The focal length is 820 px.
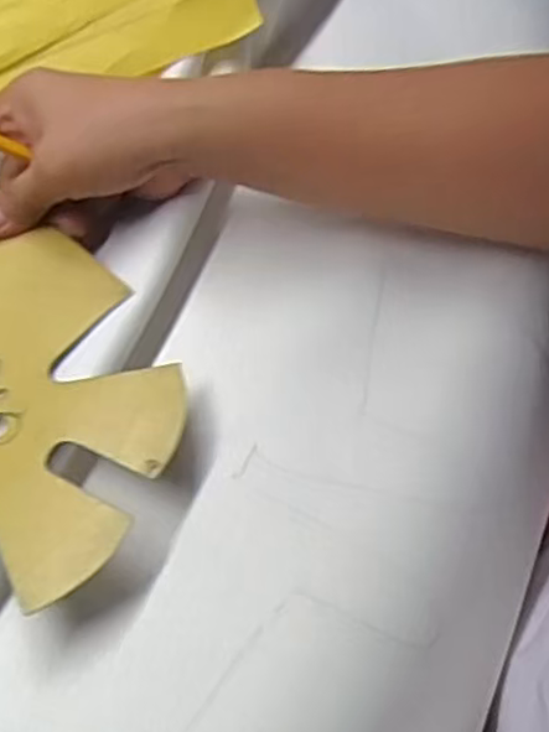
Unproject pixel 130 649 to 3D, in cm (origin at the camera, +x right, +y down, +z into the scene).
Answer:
(-5.7, 11.2, 32.2)

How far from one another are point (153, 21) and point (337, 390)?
8.58 inches

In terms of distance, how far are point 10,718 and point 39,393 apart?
0.429 ft

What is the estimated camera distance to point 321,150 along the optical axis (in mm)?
367

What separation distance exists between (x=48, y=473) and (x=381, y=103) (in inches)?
8.44

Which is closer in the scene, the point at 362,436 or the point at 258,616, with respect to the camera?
the point at 258,616

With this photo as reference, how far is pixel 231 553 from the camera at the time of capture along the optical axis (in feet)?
1.122

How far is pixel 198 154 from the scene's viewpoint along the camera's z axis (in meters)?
0.370

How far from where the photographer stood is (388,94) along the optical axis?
0.367 m

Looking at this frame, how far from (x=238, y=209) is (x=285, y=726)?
24.9cm

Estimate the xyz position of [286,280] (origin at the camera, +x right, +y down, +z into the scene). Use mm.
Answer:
(6, -43, 411)

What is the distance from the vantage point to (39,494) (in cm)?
32.5

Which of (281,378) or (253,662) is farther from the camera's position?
(281,378)

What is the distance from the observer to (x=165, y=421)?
0.341 m

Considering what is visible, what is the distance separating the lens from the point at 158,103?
0.358m

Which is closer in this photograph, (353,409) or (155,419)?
(155,419)

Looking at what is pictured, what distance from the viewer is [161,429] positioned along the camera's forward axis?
0.339m

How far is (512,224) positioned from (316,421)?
132mm

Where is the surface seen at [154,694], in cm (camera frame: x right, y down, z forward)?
(-4.6, 12.6, 31.4)

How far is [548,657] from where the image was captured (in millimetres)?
344

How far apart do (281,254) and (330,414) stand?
0.091 metres
